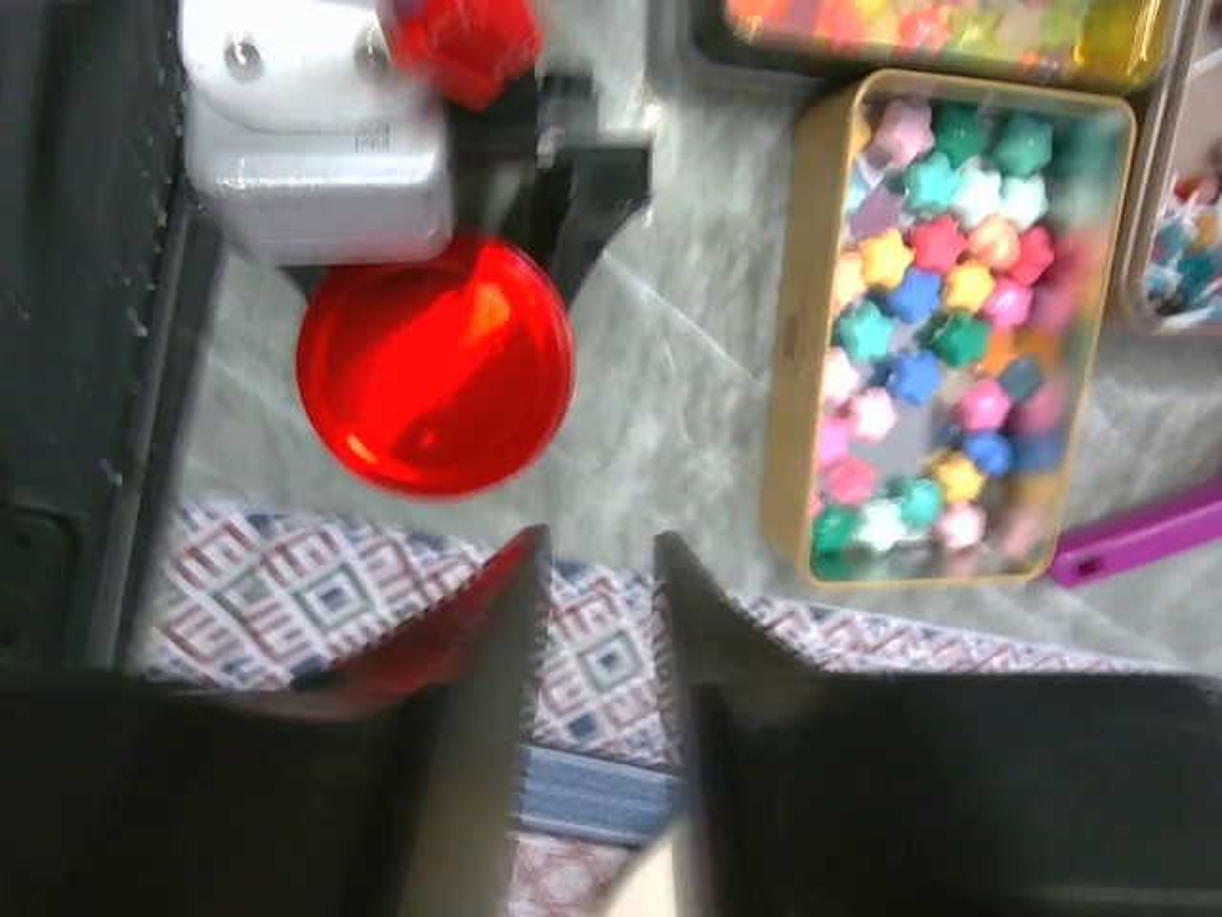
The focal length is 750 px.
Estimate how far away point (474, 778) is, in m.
0.082
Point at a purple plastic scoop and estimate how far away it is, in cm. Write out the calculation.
Pixel: (1180, 524)
Endpoints: (1130, 513), (1147, 561)
Apparent size = √((1147 − 1130)² + (561 − 513)²) = 51 px
Actual size ≈ 2.4 cm
Distance from the camera = focal length × actual size / apparent size = 750 × 2.4 / 51 = 35.3 cm
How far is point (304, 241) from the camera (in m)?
0.135
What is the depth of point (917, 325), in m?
0.325
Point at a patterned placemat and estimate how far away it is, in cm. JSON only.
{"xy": [270, 593], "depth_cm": 29.9}
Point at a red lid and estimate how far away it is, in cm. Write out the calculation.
Pixel: (434, 363)
Endpoints: (306, 407), (570, 336)
Apparent size = √((570 − 306)² + (407 − 336)²) = 273 px
Actual size ≈ 6.3 cm
Distance from the camera = focal length × actual size / apparent size = 750 × 6.3 / 273 = 17.3 cm
